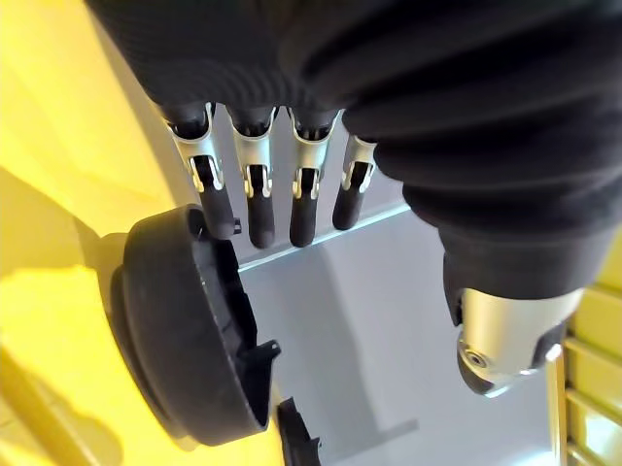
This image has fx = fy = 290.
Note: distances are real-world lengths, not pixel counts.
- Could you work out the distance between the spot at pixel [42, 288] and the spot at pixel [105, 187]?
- 10.4 cm
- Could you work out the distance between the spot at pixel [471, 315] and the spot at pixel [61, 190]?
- 19.0 cm
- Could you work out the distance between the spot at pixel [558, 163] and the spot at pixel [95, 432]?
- 16.3 cm
